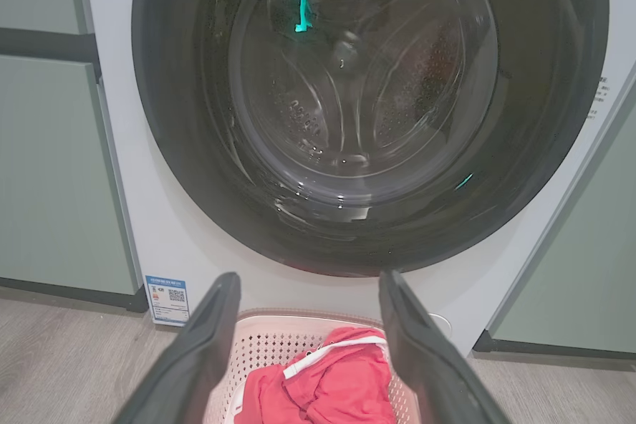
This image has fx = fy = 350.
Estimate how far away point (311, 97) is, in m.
0.449
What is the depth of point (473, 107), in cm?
42.8
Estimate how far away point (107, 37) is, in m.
0.385
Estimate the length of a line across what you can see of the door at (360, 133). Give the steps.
Physical span ~ 48.4 cm
Endpoints: (153, 133), (577, 133)
Span in the image = 577 - 153 = 424 px
